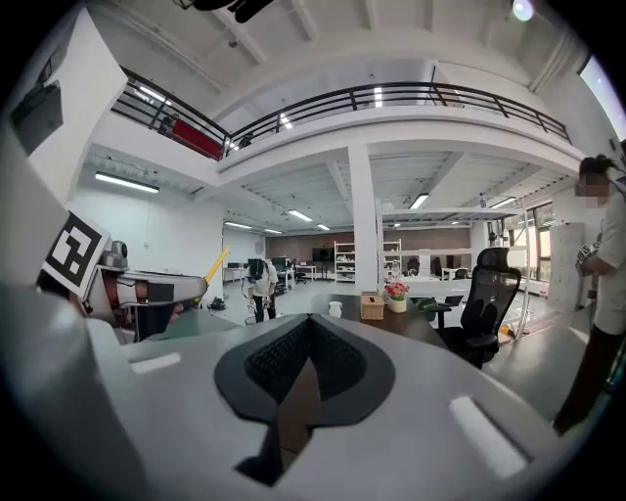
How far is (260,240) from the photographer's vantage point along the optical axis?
5.697m

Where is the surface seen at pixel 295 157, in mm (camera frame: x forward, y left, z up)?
(1627, 208, 1081)

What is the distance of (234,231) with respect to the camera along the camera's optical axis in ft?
16.751

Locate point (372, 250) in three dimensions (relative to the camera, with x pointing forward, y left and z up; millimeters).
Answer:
(1307, -547, -38)

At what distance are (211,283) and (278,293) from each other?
1974mm

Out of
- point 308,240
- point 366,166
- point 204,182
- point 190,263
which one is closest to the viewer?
point 366,166

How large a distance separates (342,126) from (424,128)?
90.9 cm

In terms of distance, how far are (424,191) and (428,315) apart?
2.606 meters

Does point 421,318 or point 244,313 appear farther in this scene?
point 244,313

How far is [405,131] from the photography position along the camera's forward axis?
3.836ft

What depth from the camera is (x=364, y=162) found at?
4.394 feet

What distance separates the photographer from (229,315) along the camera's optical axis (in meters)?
2.854

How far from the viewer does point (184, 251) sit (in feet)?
9.009

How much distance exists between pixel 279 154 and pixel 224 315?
10.995 feet

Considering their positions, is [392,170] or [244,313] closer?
[392,170]

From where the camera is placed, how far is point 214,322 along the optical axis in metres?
1.976

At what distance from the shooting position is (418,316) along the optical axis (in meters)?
0.707
